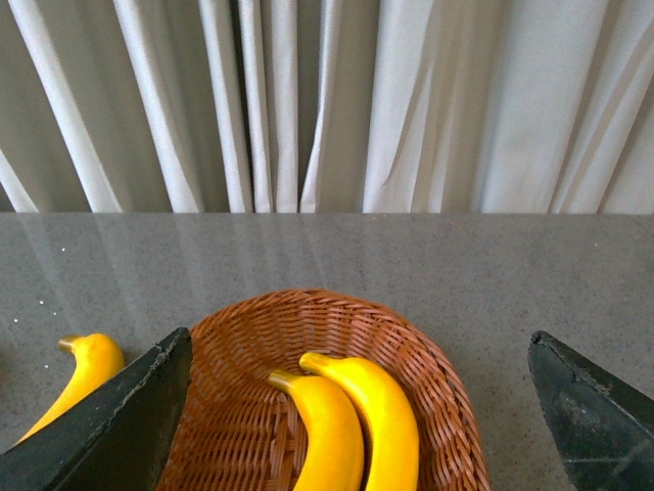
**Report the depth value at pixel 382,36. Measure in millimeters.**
497 mm.

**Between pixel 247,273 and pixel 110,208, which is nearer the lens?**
Pixel 247,273.

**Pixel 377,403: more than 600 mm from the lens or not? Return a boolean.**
False

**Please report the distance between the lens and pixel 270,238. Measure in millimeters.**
600 mm.

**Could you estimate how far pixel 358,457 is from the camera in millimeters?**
267 mm.

